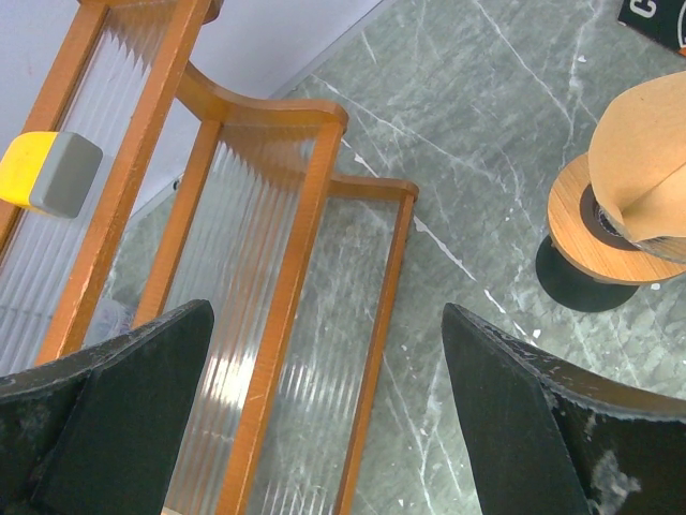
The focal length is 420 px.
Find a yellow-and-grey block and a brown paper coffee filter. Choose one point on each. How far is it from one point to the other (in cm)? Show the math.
Yellow-and-grey block: at (48, 168), depth ≈ 21.3 cm
Brown paper coffee filter: at (637, 152), depth ≈ 23.1 cm
Offset in the image plane ≈ 31.5 cm
Depth offset = 23.1 - 21.3 = 1.8 cm
Straight-line distance = sqrt(offset in the image plane^2 + depth offset^2) = sqrt(31.5^2 + 1.8^2) = 31.6 cm
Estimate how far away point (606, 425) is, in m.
0.061
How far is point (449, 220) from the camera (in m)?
0.462
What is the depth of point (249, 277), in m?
0.345
